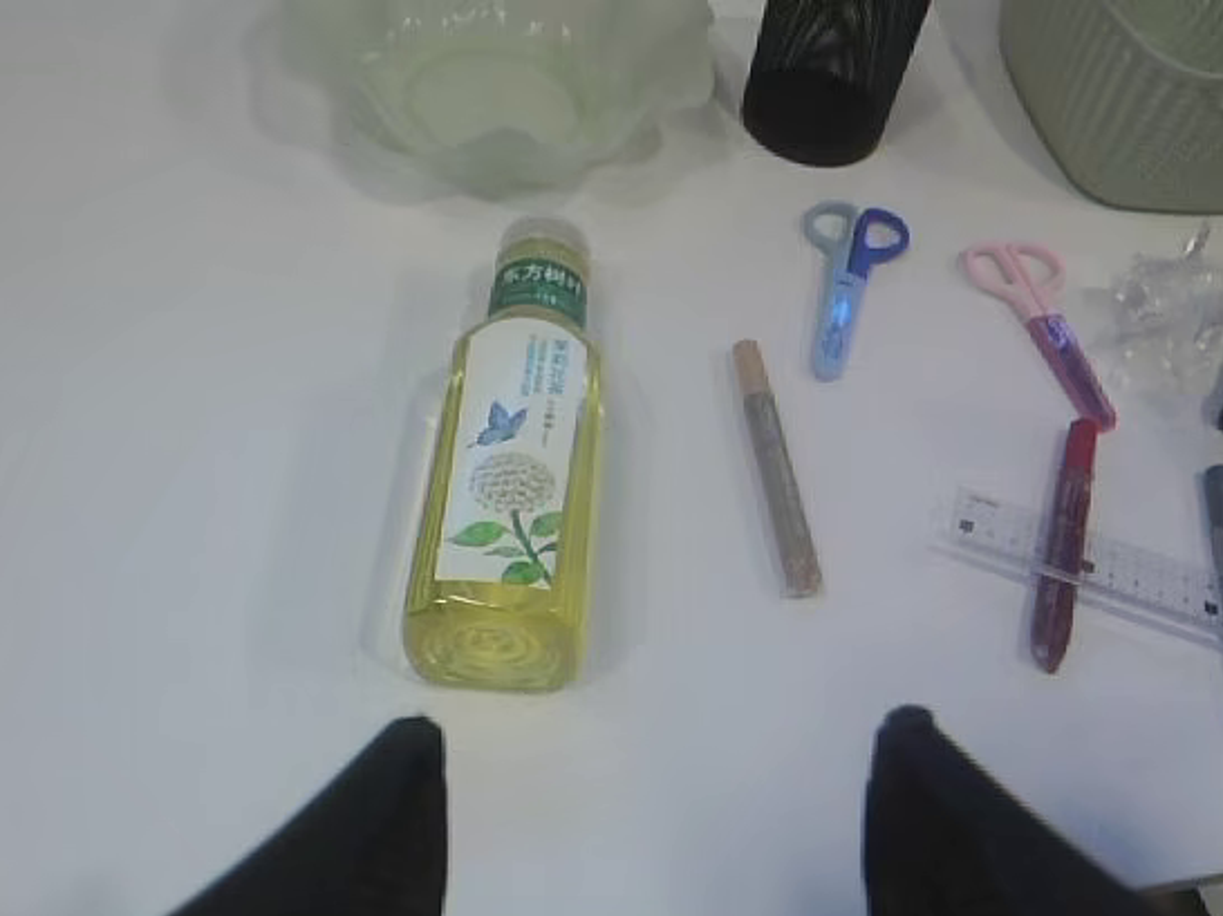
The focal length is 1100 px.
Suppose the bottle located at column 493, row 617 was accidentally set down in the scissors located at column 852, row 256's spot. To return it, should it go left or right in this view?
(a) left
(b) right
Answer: (a)
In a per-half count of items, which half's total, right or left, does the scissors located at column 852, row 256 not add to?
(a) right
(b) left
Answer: (b)
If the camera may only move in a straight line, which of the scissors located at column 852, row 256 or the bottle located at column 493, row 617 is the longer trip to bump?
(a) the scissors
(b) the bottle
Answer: (a)
